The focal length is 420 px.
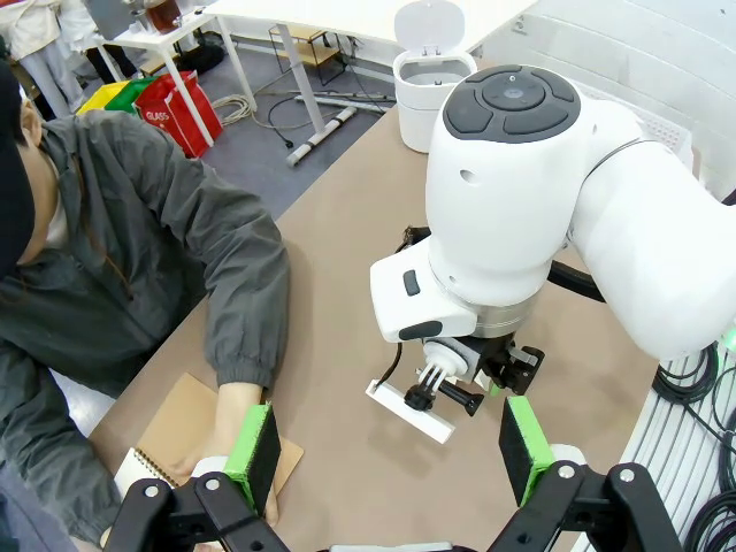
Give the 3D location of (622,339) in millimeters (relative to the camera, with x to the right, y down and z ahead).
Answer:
(334, 76, 470)

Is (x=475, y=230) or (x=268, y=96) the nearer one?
(x=475, y=230)

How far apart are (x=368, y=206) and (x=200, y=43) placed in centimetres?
327.5

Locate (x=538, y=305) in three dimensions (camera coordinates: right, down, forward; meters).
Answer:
(0.225, 0.031, 0.514)

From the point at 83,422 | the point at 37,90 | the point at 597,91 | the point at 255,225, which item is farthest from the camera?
the point at 37,90

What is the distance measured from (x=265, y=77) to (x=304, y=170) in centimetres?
111.1

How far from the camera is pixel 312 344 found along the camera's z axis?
534 millimetres

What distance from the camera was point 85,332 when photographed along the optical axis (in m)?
0.518

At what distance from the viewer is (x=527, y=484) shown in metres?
0.098

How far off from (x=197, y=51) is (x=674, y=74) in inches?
127.27

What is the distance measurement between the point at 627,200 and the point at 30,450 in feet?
2.207

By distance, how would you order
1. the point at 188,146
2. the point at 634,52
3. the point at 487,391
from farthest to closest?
1. the point at 188,146
2. the point at 634,52
3. the point at 487,391

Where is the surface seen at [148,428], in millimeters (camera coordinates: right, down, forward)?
(-300, 202, 497)

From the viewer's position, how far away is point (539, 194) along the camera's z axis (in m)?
0.190

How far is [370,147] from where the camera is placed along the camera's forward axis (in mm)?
710

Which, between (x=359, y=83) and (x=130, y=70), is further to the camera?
(x=130, y=70)

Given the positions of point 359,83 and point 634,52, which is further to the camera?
point 359,83

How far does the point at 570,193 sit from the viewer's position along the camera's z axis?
198mm

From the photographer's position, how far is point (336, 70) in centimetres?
247.9

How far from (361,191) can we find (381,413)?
0.351 metres

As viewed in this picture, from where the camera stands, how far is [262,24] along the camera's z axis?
2.738 metres

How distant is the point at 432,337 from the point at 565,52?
1691 millimetres

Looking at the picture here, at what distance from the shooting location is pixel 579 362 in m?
0.466
